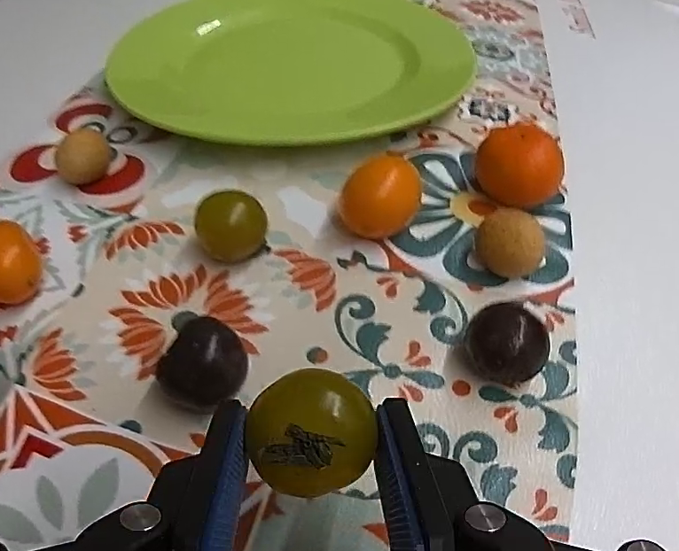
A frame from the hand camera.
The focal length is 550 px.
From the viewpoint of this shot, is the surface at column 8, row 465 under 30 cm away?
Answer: Yes.
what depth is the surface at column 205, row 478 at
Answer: 8.3 cm.
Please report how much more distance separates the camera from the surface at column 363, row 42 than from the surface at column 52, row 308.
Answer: 14.5 cm.
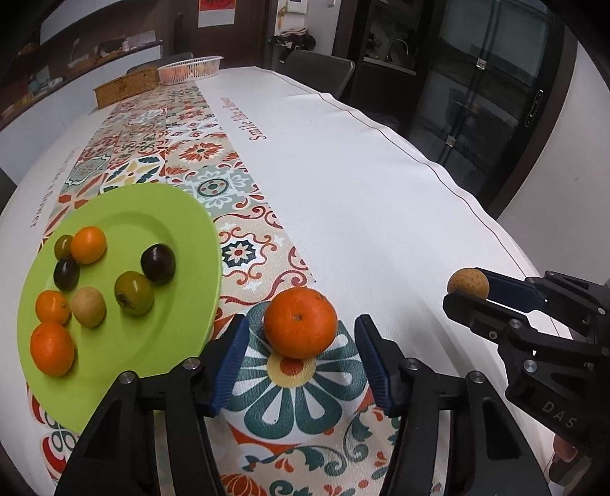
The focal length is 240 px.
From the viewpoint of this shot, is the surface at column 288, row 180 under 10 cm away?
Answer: No.
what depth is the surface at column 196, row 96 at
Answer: 43.9 cm.
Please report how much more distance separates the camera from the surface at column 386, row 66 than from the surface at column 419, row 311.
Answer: 130.4 cm.
